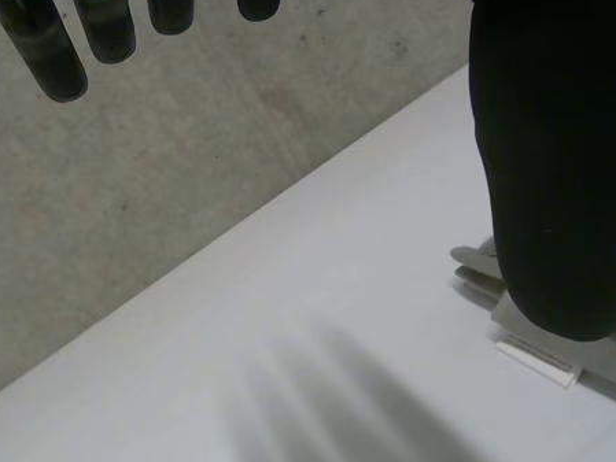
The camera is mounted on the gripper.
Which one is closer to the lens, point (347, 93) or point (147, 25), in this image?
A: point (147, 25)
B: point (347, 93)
A
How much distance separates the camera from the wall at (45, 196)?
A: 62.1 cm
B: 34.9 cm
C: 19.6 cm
A
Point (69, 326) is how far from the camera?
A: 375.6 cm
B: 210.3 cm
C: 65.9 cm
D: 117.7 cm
C
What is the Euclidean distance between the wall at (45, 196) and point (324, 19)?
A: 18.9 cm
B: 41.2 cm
B
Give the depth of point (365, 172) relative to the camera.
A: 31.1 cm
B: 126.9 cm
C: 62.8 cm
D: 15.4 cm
C
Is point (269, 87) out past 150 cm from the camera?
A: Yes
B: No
B
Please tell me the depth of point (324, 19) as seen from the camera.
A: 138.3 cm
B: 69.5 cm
B
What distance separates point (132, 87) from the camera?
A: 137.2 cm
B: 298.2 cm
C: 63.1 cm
C
